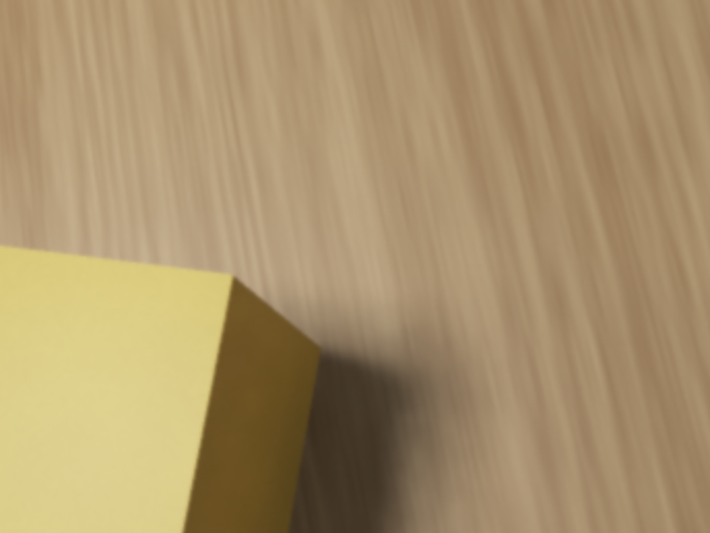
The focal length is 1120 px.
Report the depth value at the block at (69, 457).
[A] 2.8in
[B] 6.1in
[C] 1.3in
[B]
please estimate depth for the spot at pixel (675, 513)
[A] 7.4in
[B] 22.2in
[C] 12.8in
[A]
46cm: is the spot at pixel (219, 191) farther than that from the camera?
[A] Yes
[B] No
[B]
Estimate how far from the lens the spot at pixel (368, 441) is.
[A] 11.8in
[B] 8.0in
[B]
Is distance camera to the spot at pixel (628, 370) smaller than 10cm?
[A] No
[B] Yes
[A]
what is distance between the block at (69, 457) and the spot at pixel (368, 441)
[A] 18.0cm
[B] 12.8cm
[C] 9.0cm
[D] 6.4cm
[D]
